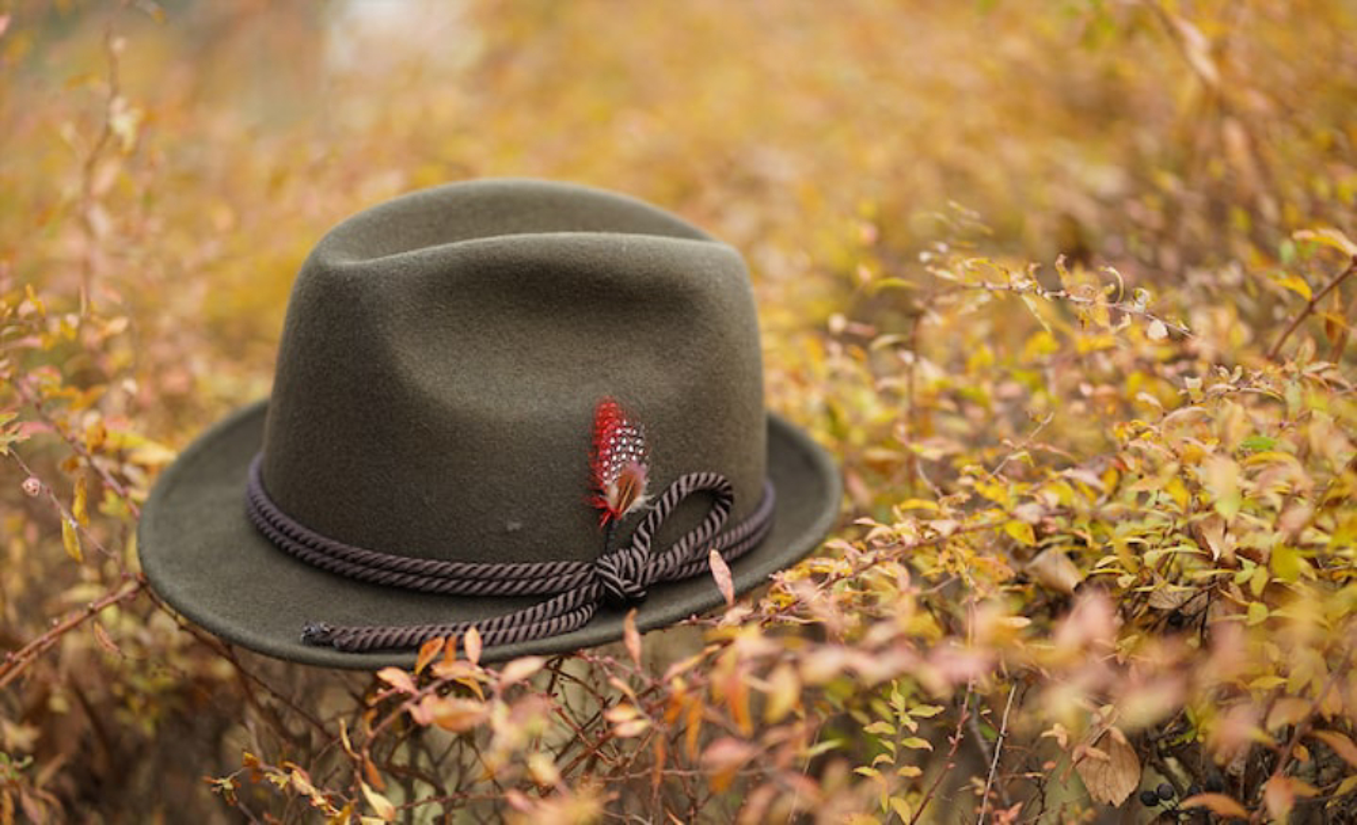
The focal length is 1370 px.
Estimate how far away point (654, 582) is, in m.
0.524
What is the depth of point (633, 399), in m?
0.520
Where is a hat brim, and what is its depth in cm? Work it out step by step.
Pixel: (300, 592)
Opposite edges: (143, 565), (827, 532)
Apparent size = √((827 - 143)² + (565 - 532)²) = 685 px
Physical size ≈ 27.5 cm
Depth = focal length × physical size / apparent size = 1370 × 27.5 / 685 = 55.0 cm
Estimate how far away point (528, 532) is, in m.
0.512
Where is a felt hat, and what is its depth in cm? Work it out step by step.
Pixel: (491, 441)
Opposite edges: (139, 539), (757, 365)
Apparent size = √((757 - 139)² + (539 - 365)²) = 642 px
Physical size ≈ 24.5 cm
Depth = focal length × physical size / apparent size = 1370 × 24.5 / 642 = 52.3 cm
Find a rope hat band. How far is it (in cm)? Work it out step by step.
Pixel: (523, 576)
Opposite edges: (278, 547), (759, 543)
Apparent size = √((759 - 278)² + (547 - 543)²) = 481 px
Physical size ≈ 18.0 cm
Depth = focal length × physical size / apparent size = 1370 × 18.0 / 481 = 51.3 cm
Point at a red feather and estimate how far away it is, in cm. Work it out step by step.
Pixel: (618, 462)
Opposite edges: (615, 400), (619, 519)
Apparent size = √((619 - 615)² + (519 - 400)²) = 119 px
Physical size ≈ 4.4 cm
Depth = focal length × physical size / apparent size = 1370 × 4.4 / 119 = 50.7 cm
